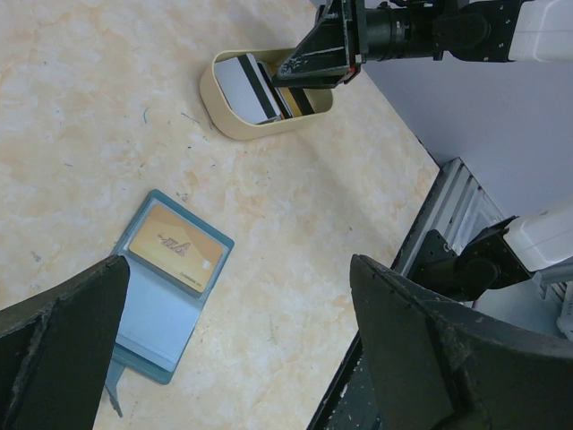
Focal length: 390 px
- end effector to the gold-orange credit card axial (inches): 5.6
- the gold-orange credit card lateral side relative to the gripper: left
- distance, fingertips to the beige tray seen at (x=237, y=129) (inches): 12.7
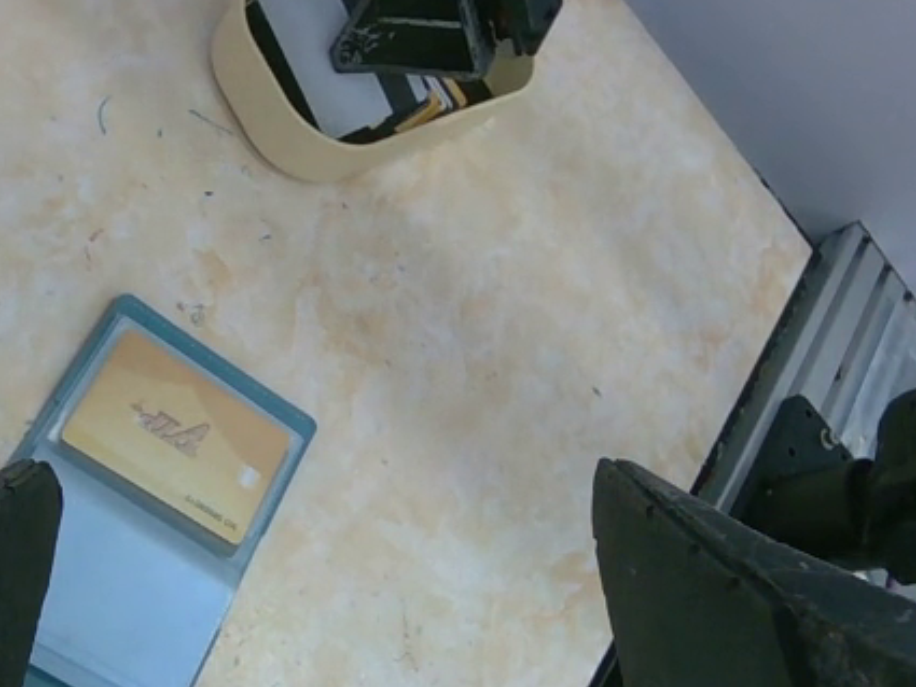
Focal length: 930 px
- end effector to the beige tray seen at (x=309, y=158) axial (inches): 11.2
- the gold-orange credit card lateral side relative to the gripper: left
